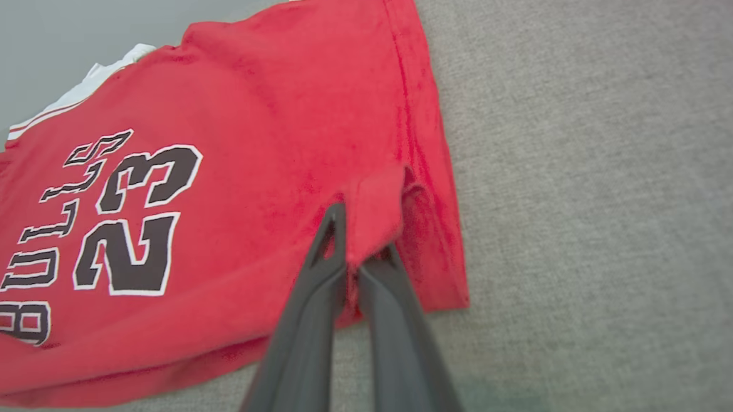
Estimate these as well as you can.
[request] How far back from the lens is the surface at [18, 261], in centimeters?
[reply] 21.8 centimeters or so.
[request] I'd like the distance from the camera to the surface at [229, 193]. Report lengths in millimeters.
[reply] 176 millimeters.
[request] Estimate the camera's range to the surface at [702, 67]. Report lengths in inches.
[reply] Somewhere near 5.3 inches.
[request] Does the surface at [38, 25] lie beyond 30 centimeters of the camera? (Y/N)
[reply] Y.
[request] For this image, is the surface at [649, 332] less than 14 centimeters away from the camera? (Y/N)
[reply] Y.
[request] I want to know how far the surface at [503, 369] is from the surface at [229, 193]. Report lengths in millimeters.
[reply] About 143 millimeters apart.
